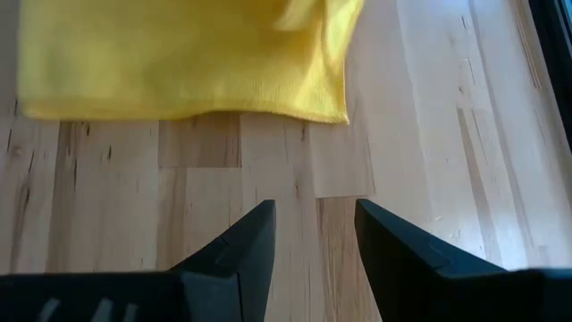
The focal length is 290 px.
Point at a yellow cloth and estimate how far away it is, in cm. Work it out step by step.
Pixel: (126, 58)
Edges: (19, 61), (343, 61)
Size in pixels = 343 - 19 = 324 px
Real size ≈ 17.8 cm
Distance from the camera = focal length × real size / size in pixels = 290 × 17.8 / 324 = 15.9 cm
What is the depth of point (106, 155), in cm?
14.2
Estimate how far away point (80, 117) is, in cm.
14.1
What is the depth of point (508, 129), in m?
0.255
